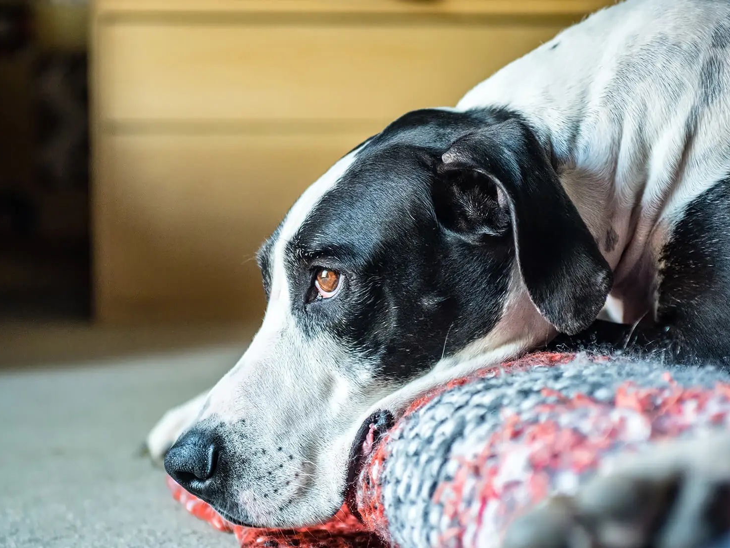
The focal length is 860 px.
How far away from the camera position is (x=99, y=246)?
2590mm

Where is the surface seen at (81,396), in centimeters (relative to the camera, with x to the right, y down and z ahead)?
(-60, 26, 179)

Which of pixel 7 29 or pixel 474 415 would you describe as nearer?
pixel 474 415

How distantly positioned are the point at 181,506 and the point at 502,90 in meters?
0.70

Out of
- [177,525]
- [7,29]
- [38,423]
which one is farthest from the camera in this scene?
[7,29]

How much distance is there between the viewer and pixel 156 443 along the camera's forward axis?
1.39m

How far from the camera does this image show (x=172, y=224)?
2.62 metres

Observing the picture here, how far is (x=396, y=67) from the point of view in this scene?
268 centimetres

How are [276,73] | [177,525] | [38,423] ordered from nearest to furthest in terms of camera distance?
[177,525] → [38,423] → [276,73]

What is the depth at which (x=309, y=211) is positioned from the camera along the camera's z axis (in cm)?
101

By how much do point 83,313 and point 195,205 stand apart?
0.52m

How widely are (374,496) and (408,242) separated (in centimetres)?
29

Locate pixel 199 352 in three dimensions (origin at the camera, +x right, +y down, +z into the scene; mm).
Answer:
(-426, 203, 2205)

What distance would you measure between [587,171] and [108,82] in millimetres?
1887

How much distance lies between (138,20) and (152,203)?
541mm

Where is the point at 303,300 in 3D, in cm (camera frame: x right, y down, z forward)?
(-7, 3, 100)

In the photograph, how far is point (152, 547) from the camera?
3.29 feet

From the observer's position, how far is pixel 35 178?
3.44m

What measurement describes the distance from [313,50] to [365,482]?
2.00 metres

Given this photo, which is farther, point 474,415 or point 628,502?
point 474,415

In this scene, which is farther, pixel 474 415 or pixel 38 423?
pixel 38 423

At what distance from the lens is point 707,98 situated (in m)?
1.04

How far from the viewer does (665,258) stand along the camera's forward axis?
3.31ft
